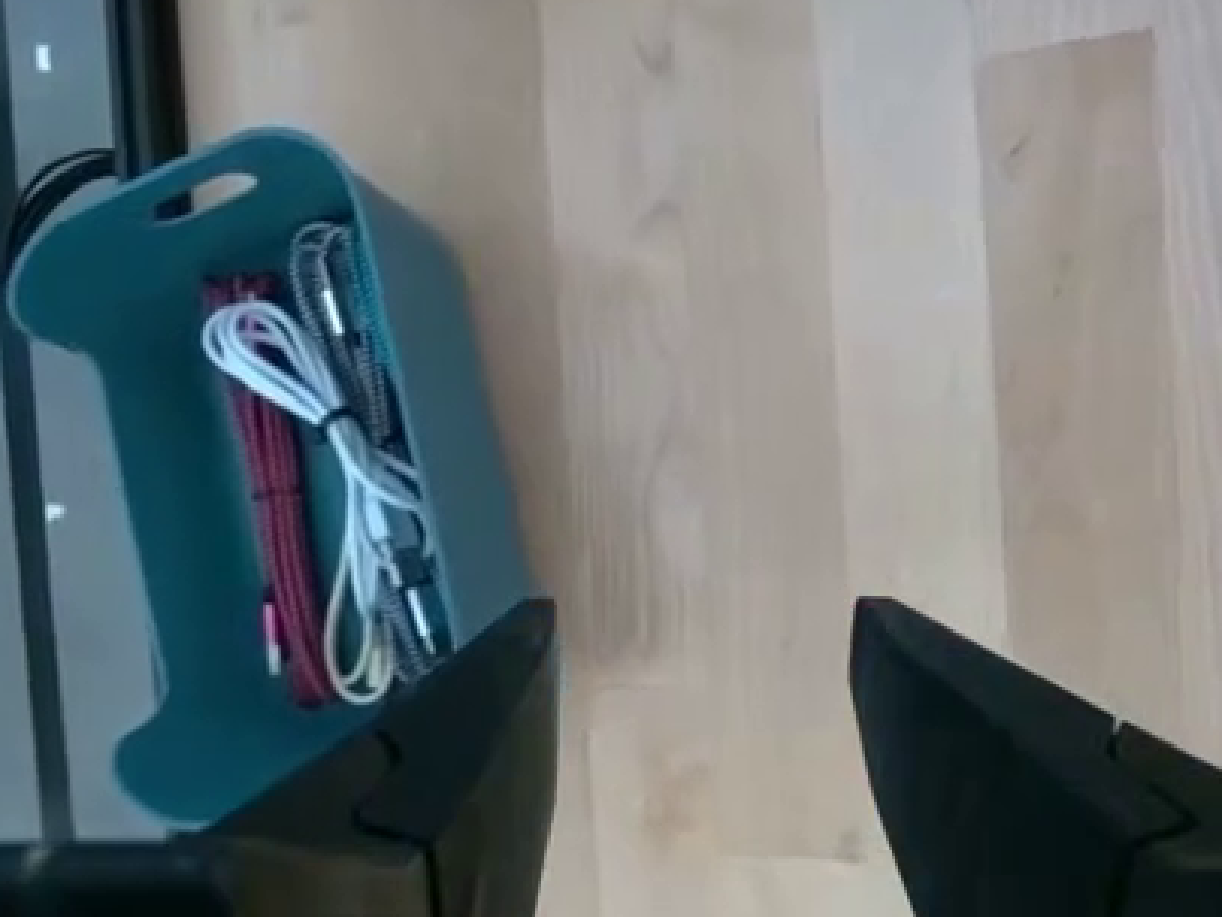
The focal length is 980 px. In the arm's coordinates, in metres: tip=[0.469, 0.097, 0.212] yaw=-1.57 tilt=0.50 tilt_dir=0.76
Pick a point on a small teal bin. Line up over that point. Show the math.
Small teal bin: pixel (113, 267)
Where the gripper would land: (882, 528)
Offset right in the image ~ -0.253 m
Offset up in the image ~ 0.088 m
Image right, in the arm's axes = (cos(yaw), sin(yaw)) = (cos(-1.57), sin(-1.57)) = (0.001, -1.000)
Image up, in the arm's axes = (-sin(yaw), cos(yaw)) = (1.000, 0.001)
Move = offset right * image right + offset up * image up = -0.253 * (0.001, -1.000) + 0.088 * (1.000, 0.001) = (0.088, 0.253) m
New position = tip + move = (0.469, 0.097) + (0.088, 0.253) = (0.557, 0.350) m
Length of the move = sqrt(0.088**2 + 0.253**2) = 0.268 m
Lined up already (within 0.02 m)? 0.268 >= 0.02, so no
